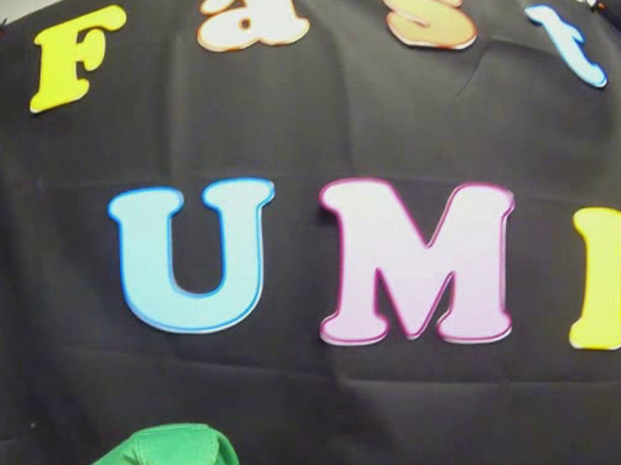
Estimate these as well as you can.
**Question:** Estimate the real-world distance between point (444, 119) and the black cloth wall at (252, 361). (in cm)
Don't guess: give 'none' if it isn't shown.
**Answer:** Approximately 61.9 cm

